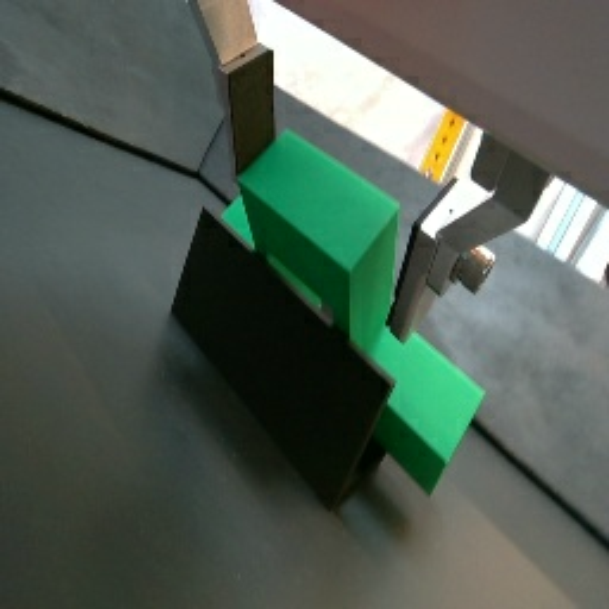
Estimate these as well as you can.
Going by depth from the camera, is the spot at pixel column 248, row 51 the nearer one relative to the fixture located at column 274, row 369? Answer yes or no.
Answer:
yes
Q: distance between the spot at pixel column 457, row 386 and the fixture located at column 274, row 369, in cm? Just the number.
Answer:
8.2
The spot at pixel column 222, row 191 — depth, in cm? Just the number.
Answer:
51.0
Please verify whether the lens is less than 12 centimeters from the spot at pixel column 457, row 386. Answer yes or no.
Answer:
no
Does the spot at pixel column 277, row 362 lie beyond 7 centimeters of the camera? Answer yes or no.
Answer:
yes
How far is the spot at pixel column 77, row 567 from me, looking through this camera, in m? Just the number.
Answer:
0.090
